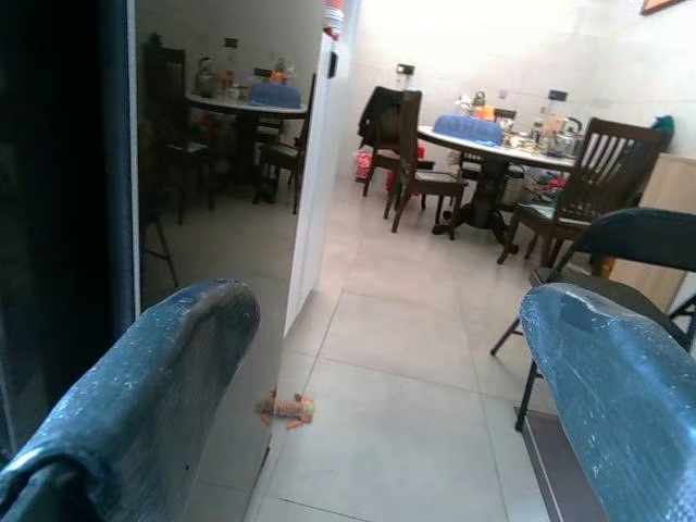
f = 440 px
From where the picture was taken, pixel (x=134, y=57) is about 23.3 cm away.
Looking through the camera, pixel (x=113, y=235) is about 25.8 cm away.
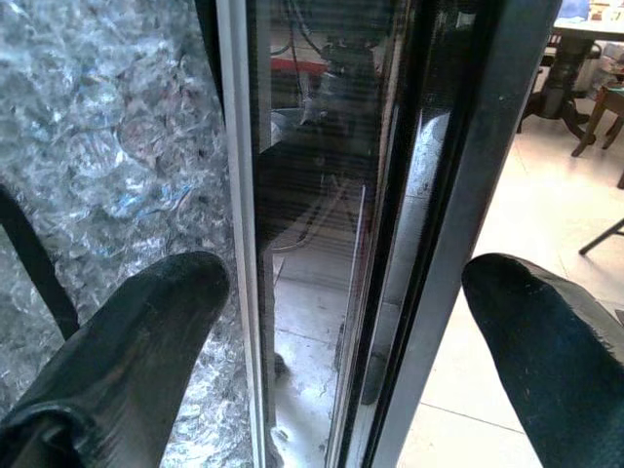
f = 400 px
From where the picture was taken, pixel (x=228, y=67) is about 8.4 cm away.
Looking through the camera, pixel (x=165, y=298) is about 7.0 cm away.
